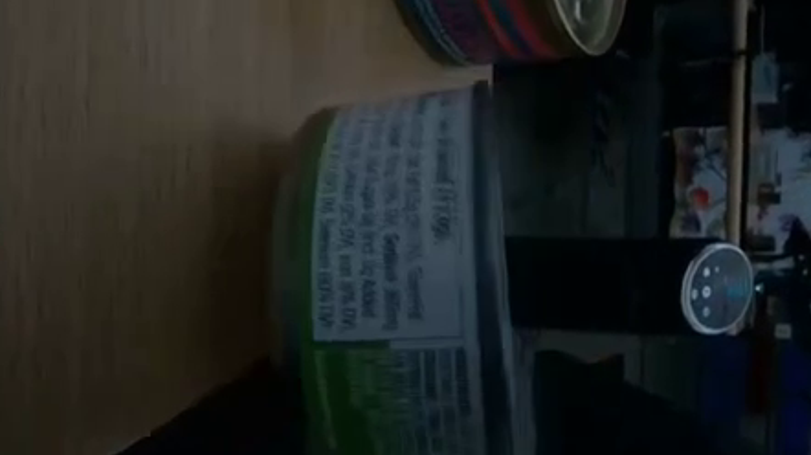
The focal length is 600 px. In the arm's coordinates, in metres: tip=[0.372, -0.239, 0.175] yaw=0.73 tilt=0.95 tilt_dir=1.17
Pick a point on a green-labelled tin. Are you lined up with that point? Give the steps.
Green-labelled tin: at (402, 312)
Where the gripper would land if it went straight down: (281, 355)
Gap right in the image: about -0.020 m (measured parallel to the ground, though from here the point appears right of the landing spot)
Gap up in the image: about 0.012 m
Image right, in the arm's axes = (cos(yaw), sin(yaw)) = (cos(0.73), sin(0.73)) = (0.745, 0.667)
Image up, in the arm's axes = (-sin(yaw), cos(yaw)) = (-0.667, 0.745)
Move = gap right * image right + gap up * image up = -0.020 * (0.745, 0.667) + 0.012 * (-0.667, 0.745) = (-0.023, -0.004) m
Target = tip + move = (0.372, -0.239) + (-0.023, -0.004) = (0.349, -0.243) m
Length of the move = sqrt((-0.023)^2 + (-0.004)^2) = 0.023 m
Lined up (within 0.02 m)? 0.023 >= 0.02, so no
